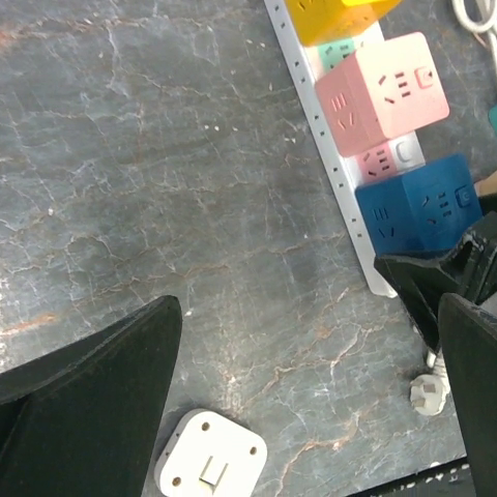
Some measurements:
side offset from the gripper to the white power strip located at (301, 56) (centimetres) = left: 0.5
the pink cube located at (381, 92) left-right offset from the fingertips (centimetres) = right: 4.6
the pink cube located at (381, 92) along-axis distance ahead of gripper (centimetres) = 17.3
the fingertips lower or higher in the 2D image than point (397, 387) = higher
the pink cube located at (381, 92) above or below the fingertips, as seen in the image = above
